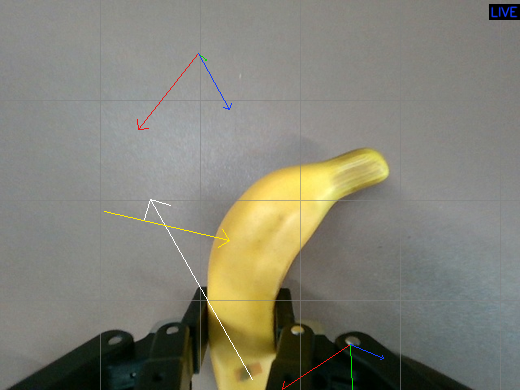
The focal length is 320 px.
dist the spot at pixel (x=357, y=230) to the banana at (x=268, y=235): 0.066 m
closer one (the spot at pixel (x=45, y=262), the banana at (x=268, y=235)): the banana at (x=268, y=235)
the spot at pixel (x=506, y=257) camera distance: 0.171 m
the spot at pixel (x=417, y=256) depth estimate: 0.174 m
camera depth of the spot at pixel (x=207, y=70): 0.185 m
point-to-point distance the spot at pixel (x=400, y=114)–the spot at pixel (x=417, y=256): 0.080 m
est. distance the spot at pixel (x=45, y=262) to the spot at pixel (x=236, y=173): 0.130 m
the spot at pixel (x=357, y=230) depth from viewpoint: 0.177 m
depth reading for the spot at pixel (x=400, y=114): 0.176 m
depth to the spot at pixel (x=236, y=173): 0.183 m
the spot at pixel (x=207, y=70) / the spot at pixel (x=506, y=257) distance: 0.199 m
